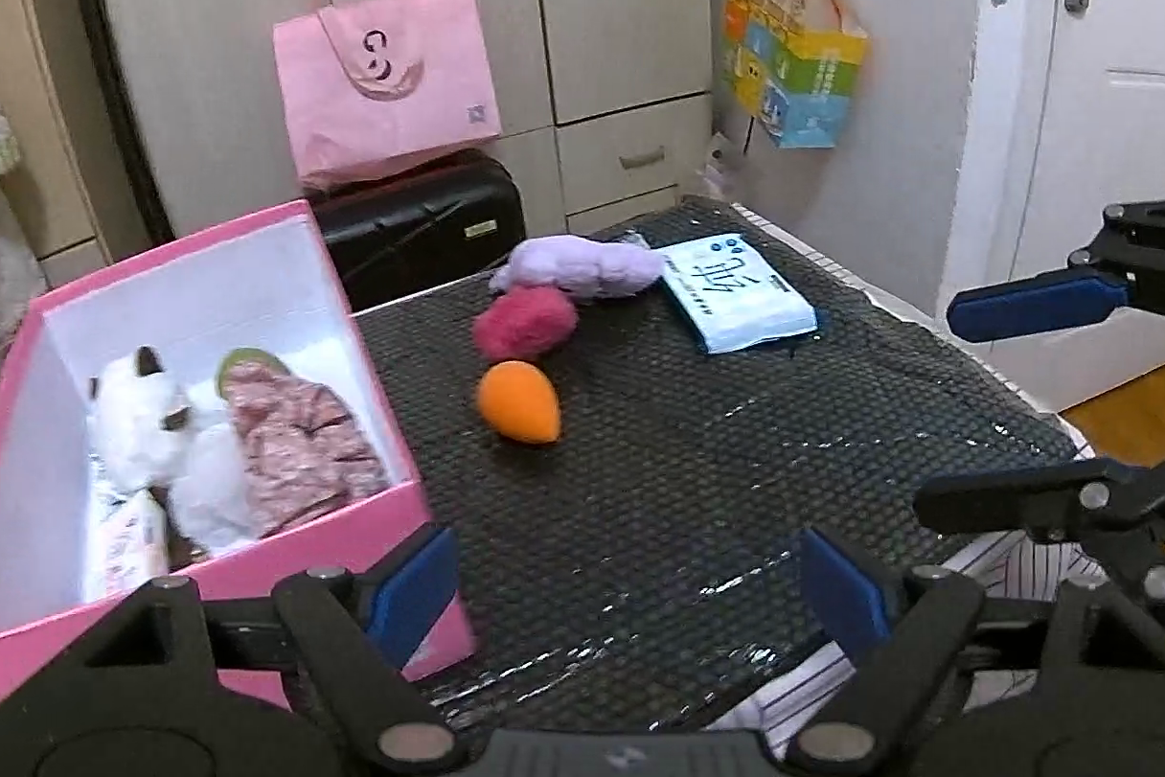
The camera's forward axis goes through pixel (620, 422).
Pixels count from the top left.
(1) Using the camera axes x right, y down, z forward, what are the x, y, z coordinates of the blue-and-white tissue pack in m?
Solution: (0.075, -0.044, 0.459)
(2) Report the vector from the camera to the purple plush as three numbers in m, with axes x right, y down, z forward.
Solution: (-0.024, -0.064, 0.448)
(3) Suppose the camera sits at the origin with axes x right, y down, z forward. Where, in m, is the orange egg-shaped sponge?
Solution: (-0.054, 0.017, 0.376)
